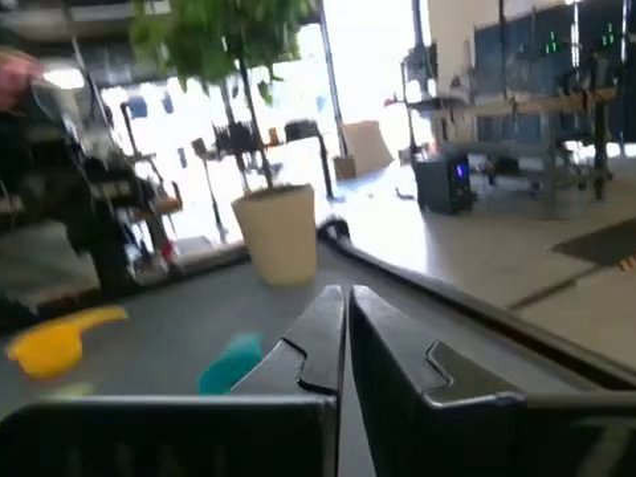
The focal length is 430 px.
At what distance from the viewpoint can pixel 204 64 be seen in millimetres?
576

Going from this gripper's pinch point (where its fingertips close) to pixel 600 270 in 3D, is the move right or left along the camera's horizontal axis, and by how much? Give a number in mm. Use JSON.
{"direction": "right", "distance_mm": 1616}

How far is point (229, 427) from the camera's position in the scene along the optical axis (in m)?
0.04

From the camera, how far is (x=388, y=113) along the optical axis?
493.8 centimetres

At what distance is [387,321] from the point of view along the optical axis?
0.278 ft

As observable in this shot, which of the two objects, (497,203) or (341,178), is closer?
(497,203)

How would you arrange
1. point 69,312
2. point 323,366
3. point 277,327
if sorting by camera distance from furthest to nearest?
point 69,312 → point 277,327 → point 323,366

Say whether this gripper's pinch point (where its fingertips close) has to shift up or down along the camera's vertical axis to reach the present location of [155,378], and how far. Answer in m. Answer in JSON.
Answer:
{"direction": "down", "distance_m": 0.127}

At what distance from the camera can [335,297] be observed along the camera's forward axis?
98 mm

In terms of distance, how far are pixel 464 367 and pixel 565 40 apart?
15.947 ft

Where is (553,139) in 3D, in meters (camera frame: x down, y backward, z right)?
(-0.853, -3.753, 2.031)

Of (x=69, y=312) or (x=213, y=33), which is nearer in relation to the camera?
(x=213, y=33)

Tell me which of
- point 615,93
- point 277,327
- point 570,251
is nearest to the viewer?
point 277,327

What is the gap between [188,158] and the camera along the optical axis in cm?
378.3

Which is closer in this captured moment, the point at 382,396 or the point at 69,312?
the point at 382,396

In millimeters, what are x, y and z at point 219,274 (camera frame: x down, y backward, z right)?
(62, -736, -168)

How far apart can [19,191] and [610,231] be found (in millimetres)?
3472

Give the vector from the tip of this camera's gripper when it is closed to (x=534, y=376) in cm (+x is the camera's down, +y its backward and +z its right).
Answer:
(9.6, -25.1, 17.1)

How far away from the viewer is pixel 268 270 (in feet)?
2.14

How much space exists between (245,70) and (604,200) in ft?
13.09

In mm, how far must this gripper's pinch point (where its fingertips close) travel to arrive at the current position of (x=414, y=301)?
435

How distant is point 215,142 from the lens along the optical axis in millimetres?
3878

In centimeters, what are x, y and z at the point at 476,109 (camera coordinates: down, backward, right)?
(-121.3, -408.6, 148.6)

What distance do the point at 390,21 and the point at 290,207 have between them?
471.9 centimetres

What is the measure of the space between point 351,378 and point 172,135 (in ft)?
12.70

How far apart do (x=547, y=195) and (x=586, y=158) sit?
0.52 meters

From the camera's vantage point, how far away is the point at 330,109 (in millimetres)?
4859
